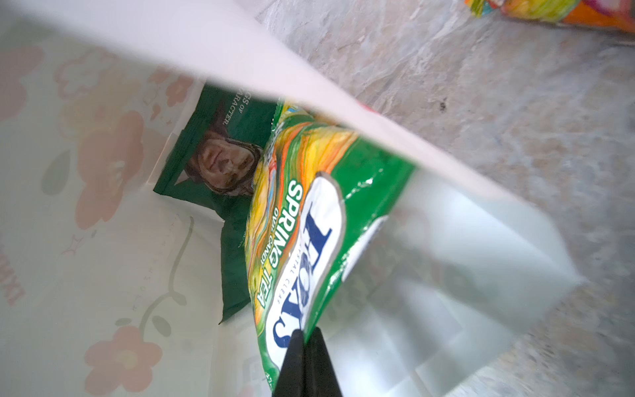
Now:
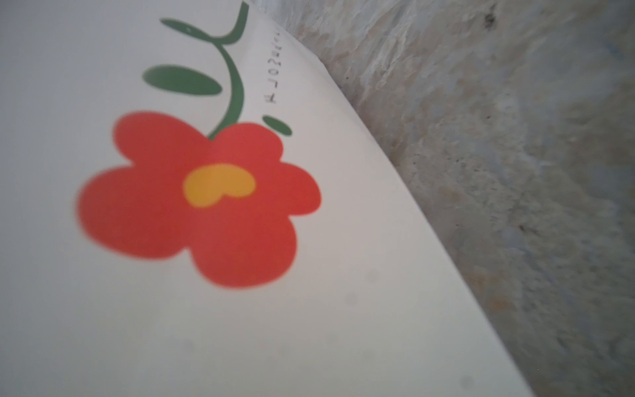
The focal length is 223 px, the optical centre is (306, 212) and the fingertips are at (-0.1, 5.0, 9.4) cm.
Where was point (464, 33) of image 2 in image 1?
[428, 109]
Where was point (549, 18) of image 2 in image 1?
[472, 115]
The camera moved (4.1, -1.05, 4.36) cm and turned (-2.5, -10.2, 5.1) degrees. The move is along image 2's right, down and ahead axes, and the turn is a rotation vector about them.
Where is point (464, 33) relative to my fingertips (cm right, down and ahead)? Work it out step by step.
Match in image 1: (428, 109)
Lens distortion: small
Corrected for the turn = (428, 109) rotated by (2.5, 10.2, -5.1) degrees = (478, 69)
Shift in y = 69 − 33 = 36 px
Pixels from centre = 69 − 212 = -143 px
Depth = (focal length × move down − pixels from centre × move ahead) ÷ shift = (223 × (-1.05) − (-143) × 4.36) ÷ 36 = (-234.15 − (-623.48)) ÷ 36 = 389.33 ÷ 36 = 10.8 cm
Right of the camera ≈ 7.7 cm
Down from the camera ≈ -8.1 cm
Offset = (right, down, depth) − fingertips = (7.7, -8.1, 10.8) − (-0.1, 5.0, 9.4) = (7.8, -13.1, 1.4) cm
Would closing now pinch that exact spot? no
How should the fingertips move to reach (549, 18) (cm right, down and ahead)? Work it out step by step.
Match in image 1: (472, 115)
Lens distortion: small
Corrected for the turn = (472, 115) rotated by (2.5, 10.2, -5.1) degrees = (537, 66)
Shift in y = 66 − 18 = 48 px
Pixels from centre = 66 − 212 = -146 px
Depth = (focal length × move down − pixels from centre × move ahead) ÷ shift = (223 × (-1.05) − (-146) × 4.36) ÷ 48 = (-234.15 − (-636.56)) ÷ 48 = 402.41 ÷ 48 = 8.4 cm
Right of the camera ≈ 9.1 cm
Down from the camera ≈ -6.9 cm
Offset = (right, down, depth) − fingertips = (9.1, -6.9, 8.4) − (-0.1, 5.0, 9.4) = (9.2, -11.9, -1.0) cm
Would closing now pinch that exact spot? no
